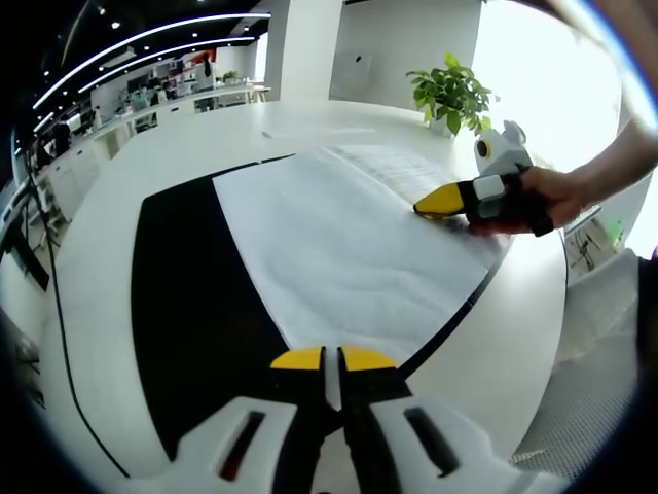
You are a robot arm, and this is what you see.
Q: From the camera's point of view, is point 422,276 more than 7 centimeters away? True or false?
A: true
Q: Tell me: point 438,116 or point 443,365, which is nearer the camera? Reply in plain English.
A: I'd say point 443,365.
Q: From the viewpoint of this shot, is point 415,387 under 20 centimeters away? True or false?
A: true
Q: Judge whether point 376,392 lies more than 10 centimeters away from the camera. True or false?
A: false
Q: What depth does the camera see point 345,108 at in cm? Round it. Reply in plain English.
A: Close to 77 centimeters.
Q: Estimate how far from the lens point 196,179 is. [cm] Round it. Reply in plain English.
A: Roughly 25 centimeters from the viewpoint.
Q: For the log: distance between point 196,179 and point 443,365 in cm? Round it. Reply in plain English.
A: 35 centimeters
